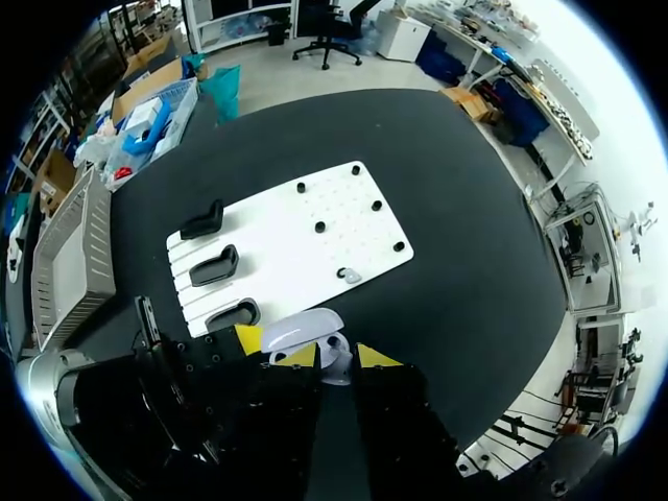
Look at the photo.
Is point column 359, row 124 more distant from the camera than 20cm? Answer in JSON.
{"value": true}
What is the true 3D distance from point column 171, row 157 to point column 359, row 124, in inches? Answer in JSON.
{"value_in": 13.3}
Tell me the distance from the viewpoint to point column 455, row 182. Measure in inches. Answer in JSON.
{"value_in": 13.0}
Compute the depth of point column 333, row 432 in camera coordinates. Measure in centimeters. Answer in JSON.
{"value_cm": 21.7}
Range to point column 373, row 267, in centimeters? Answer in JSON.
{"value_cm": 26.4}
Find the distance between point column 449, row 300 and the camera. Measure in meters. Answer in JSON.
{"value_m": 0.278}
